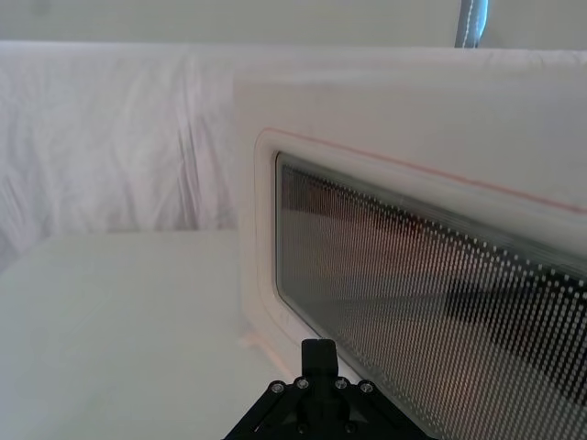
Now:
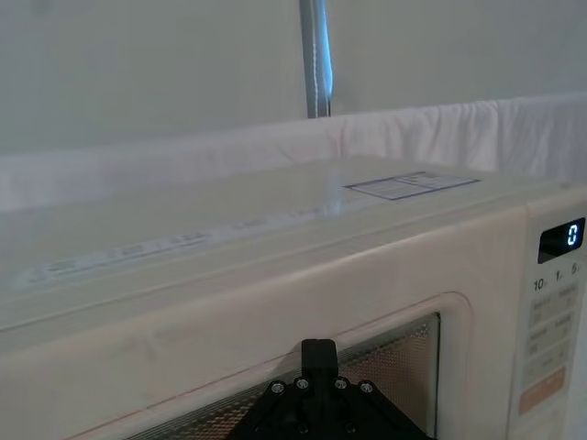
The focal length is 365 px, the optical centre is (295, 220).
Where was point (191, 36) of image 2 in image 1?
out of view
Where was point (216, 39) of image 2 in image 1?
out of view
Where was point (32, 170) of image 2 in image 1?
[257, 55]
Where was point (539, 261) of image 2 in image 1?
out of view
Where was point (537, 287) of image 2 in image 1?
out of view
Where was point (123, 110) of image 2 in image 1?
[304, 30]
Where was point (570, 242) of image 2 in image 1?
out of view
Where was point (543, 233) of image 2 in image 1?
out of view
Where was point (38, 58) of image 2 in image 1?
out of view
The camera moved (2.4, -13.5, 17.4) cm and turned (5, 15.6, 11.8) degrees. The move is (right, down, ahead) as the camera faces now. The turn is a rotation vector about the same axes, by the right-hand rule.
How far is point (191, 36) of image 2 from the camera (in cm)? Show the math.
Same point in image 1: out of view, so can't triangulate
Depth ≈ 66.7 cm
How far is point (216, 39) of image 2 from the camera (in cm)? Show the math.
Same point in image 1: out of view, so can't triangulate
Depth ≈ 68.8 cm
